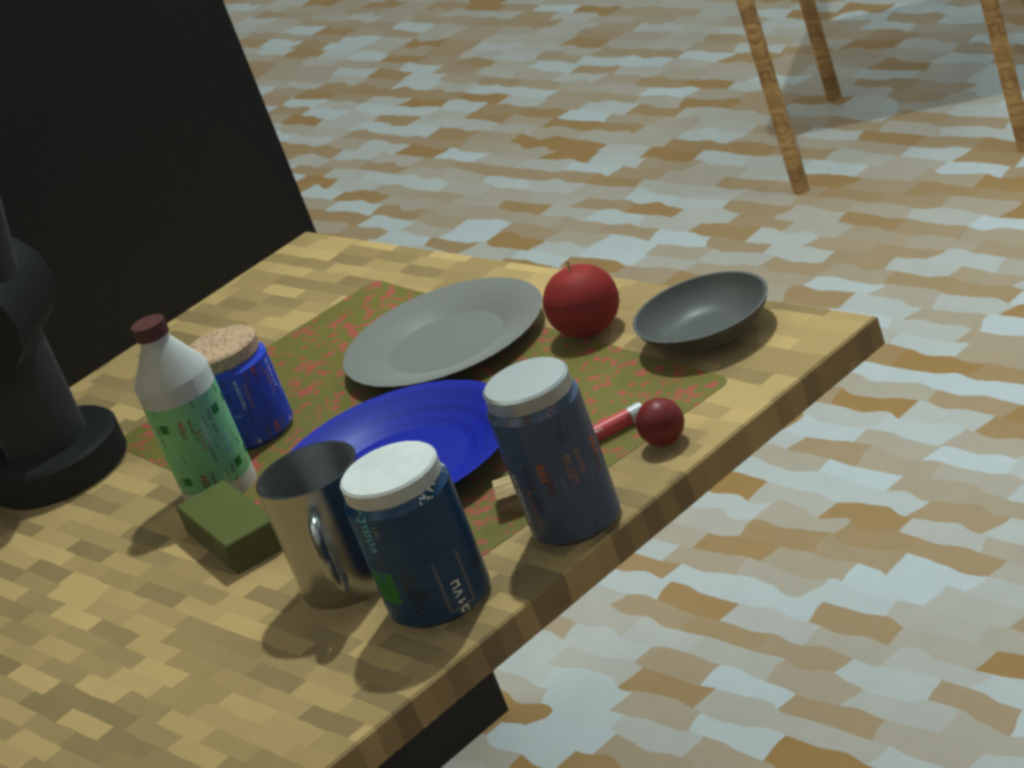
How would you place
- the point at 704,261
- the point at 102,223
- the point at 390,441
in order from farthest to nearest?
the point at 704,261 > the point at 102,223 > the point at 390,441

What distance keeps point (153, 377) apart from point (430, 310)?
343 millimetres

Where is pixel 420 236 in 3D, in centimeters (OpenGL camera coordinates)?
(-16.9, 27.2, -435.3)

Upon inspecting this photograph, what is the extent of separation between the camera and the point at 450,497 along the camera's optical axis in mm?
1763

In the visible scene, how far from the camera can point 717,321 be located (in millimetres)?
2074

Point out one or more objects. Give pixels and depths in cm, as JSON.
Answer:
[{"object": "jar", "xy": [551, 451], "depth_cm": 178.5}]

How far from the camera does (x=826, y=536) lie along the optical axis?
3.02 meters

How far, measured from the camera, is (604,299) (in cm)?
210.8

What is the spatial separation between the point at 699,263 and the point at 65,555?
6.309ft

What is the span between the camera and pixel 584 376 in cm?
207.4

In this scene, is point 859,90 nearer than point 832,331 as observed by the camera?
No

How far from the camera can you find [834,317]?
2.02m

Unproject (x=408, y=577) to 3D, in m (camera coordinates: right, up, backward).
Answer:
(-0.077, -0.145, -1.763)

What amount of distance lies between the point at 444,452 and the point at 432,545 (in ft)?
0.91

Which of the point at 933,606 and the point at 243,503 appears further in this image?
the point at 933,606

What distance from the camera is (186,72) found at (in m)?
2.48

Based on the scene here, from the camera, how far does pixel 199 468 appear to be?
2069mm

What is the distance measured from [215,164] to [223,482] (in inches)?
22.27
